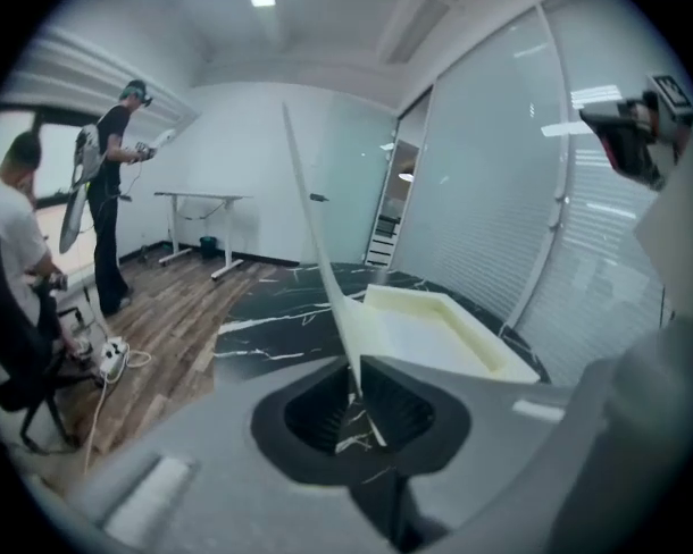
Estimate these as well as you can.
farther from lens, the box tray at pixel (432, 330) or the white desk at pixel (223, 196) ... The white desk
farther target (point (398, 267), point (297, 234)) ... Point (297, 234)
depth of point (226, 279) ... 1.59 m
